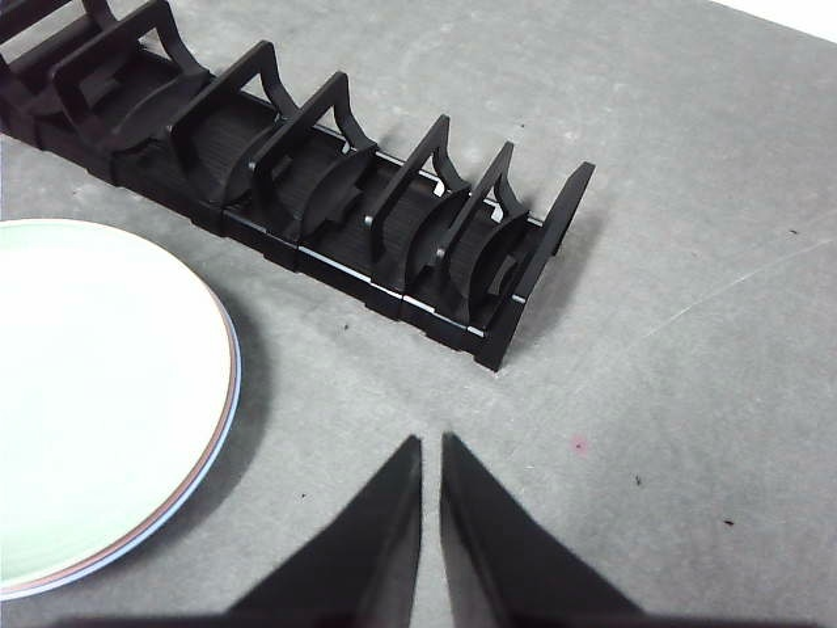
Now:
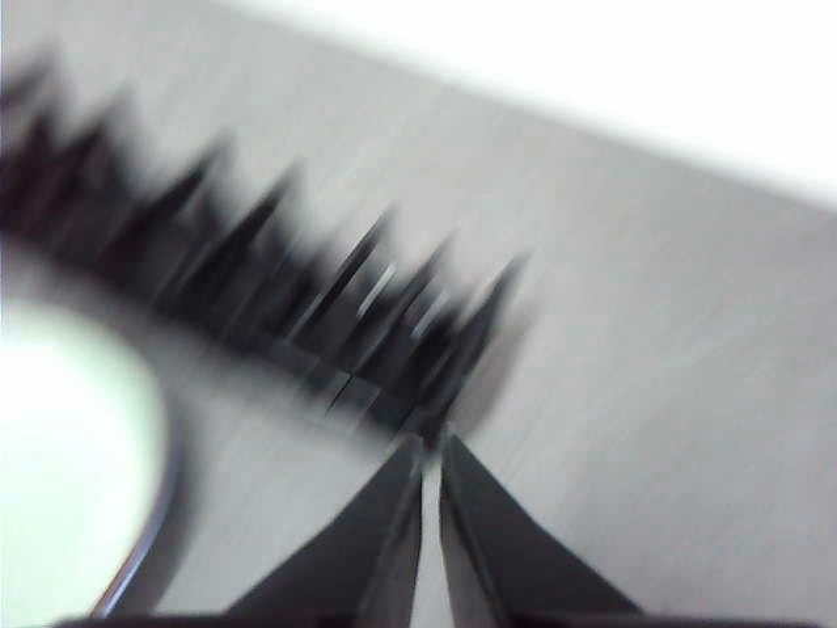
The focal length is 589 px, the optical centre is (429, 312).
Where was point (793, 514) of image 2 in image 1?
out of view
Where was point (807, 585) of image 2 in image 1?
out of view
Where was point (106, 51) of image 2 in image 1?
out of view
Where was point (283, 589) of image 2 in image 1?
on the gripper
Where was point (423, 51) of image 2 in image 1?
out of view
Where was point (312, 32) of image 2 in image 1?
out of view
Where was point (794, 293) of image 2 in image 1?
out of view
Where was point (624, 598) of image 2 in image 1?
on the gripper
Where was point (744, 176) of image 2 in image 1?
out of view
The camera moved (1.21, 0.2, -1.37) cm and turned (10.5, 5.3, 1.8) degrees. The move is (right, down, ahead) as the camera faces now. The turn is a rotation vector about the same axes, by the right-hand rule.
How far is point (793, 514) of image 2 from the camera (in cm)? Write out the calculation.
Match in image 1: out of view, so can't triangulate
Estimated depth: about 39.1 cm
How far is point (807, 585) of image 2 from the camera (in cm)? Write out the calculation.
Match in image 1: out of view, so can't triangulate
Estimated depth: about 35.8 cm
